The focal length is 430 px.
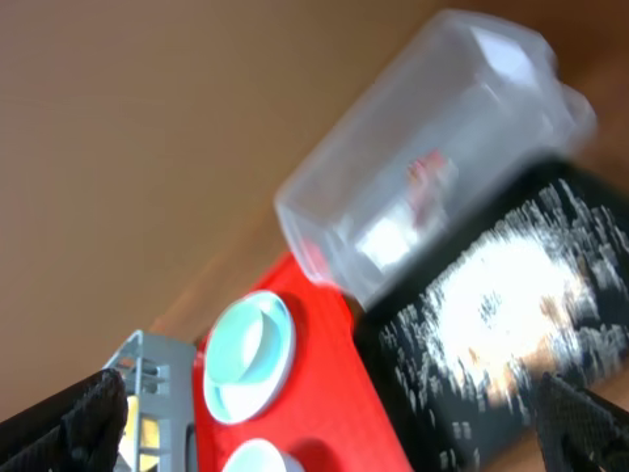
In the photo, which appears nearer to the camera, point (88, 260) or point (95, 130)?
point (95, 130)

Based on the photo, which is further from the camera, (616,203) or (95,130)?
(95,130)

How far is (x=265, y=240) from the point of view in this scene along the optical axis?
743 mm

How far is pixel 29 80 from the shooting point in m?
0.60

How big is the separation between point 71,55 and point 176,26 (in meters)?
0.15

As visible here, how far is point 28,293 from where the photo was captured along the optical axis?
77.9 cm

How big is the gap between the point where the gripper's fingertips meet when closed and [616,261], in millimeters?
337

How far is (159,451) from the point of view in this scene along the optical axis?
1.810ft

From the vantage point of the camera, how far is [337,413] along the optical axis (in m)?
0.46

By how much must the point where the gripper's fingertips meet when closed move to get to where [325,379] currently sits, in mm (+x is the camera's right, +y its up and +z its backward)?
(10, -133, -401)

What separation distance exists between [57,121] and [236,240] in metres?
0.35

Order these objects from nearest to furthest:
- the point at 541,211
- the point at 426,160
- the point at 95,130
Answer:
the point at 541,211, the point at 426,160, the point at 95,130

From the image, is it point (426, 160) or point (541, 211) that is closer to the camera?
point (541, 211)

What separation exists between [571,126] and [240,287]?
1.762ft

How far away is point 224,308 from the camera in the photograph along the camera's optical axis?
0.73 m

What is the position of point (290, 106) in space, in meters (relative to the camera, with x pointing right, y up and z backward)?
(-0.041, 0.222, -0.732)

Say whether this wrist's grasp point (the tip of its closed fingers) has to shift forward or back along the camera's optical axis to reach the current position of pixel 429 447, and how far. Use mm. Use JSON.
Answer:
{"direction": "forward", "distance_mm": 273}

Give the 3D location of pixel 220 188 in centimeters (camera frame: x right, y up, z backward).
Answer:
(-16.9, 8.7, -77.9)

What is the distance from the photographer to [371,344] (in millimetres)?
458

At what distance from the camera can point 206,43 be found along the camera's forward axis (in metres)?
0.64

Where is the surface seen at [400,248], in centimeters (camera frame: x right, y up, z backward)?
(9.3, -1.3, -45.5)

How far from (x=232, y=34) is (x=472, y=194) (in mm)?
440

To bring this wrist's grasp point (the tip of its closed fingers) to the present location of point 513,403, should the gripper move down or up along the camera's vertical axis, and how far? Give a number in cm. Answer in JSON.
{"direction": "down", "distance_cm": 10.2}

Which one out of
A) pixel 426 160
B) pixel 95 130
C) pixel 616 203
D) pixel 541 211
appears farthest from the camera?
pixel 95 130

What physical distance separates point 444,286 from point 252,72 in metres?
0.46

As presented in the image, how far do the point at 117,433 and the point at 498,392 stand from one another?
335mm

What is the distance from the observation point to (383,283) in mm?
474
